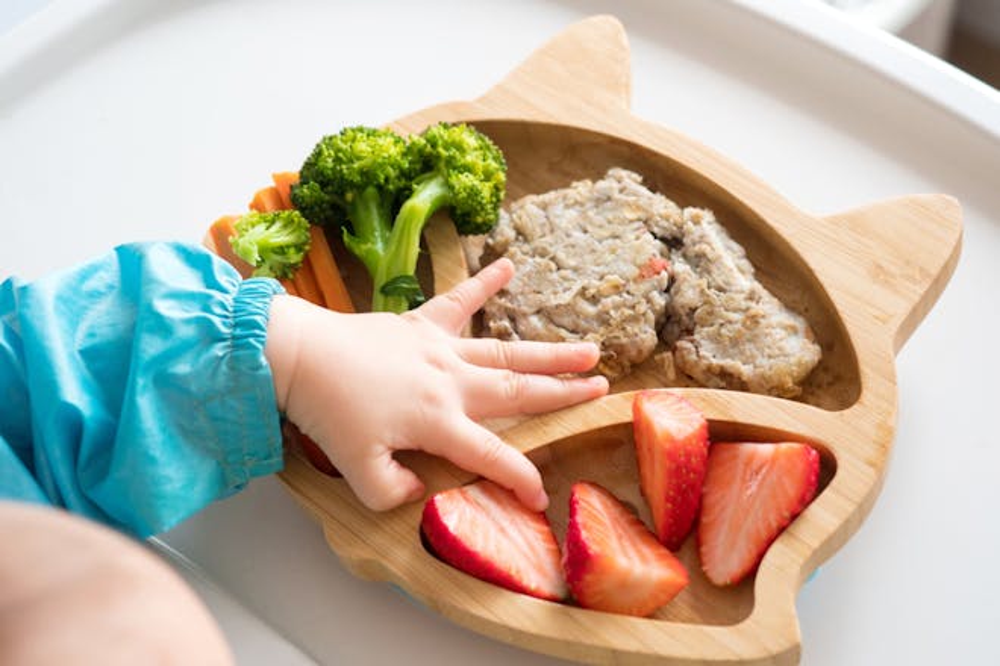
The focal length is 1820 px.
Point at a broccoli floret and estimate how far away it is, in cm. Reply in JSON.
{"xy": [391, 179], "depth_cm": 52.4}
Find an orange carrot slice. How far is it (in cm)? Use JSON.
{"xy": [328, 273], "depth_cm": 52.6}
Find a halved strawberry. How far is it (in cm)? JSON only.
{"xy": [670, 460], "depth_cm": 47.2}
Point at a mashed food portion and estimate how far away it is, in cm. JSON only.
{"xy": [643, 286], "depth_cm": 51.2}
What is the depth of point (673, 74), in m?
0.609
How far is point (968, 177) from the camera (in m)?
0.564
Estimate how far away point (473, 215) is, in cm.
52.3
